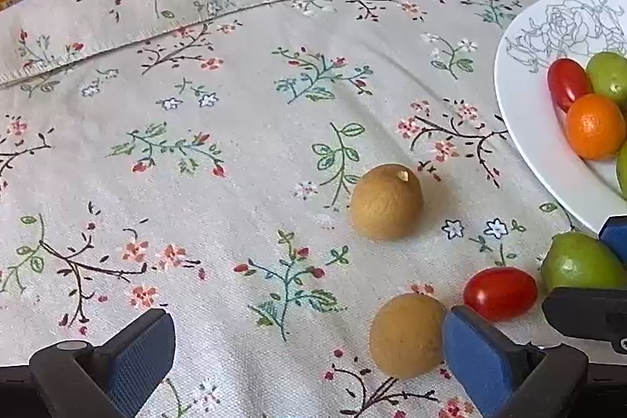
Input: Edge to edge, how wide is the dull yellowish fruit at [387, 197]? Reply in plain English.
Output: 26 mm wide.
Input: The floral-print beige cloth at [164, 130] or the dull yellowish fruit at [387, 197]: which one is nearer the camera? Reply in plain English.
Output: Going with the dull yellowish fruit.
